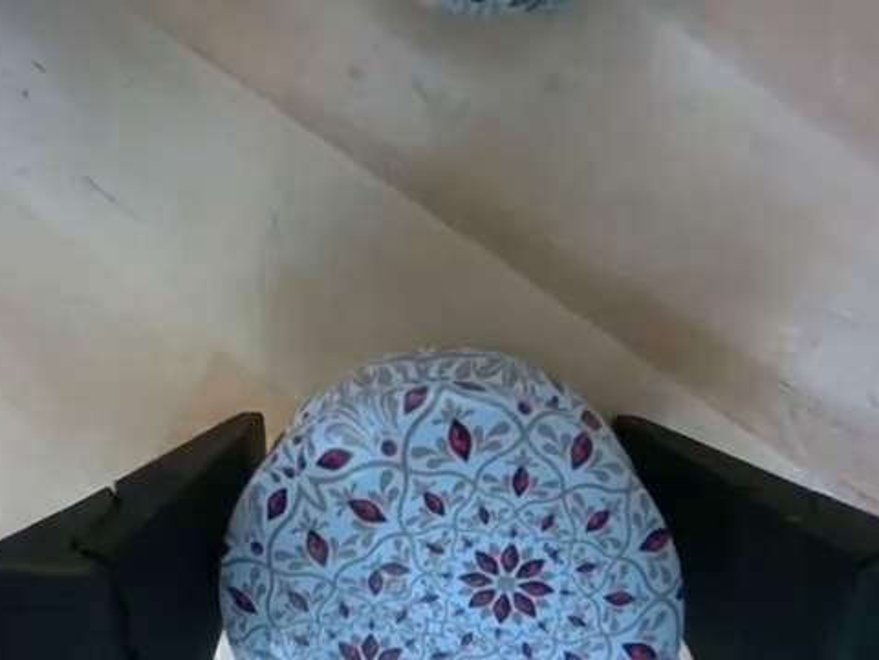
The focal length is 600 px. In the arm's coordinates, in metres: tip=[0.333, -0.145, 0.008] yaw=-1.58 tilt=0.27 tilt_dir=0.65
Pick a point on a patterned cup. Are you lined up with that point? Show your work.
Patterned cup: at (458, 549)
Going straight down, the gripper lands at: (442, 440)
Offset right in the picture ≈ 0.005 m
Offset up in the picture ≈ -0.003 m
Picture right, in the arm's axes = (cos(yaw), sin(yaw)) = (cos(-1.58), sin(-1.58)) = (-0.009, -1.000)
Picture up, in the arm's axes = (-sin(yaw), cos(yaw)) = (1.000, -0.009)
Move = offset right × picture right + offset up × picture up = 0.005 × (-0.009, -1.000) + (-0.003) × (1.000, -0.009) = (-0.003, -0.005) m
New position = tip + move = (0.333, -0.145) + (-0.003, -0.005) = (0.330, -0.150) m
Length of the move = √((-0.003)² + (-0.005)²) = 0.006 m
Lined up (within 0.02 m)? 0.006 < 0.02, so yes
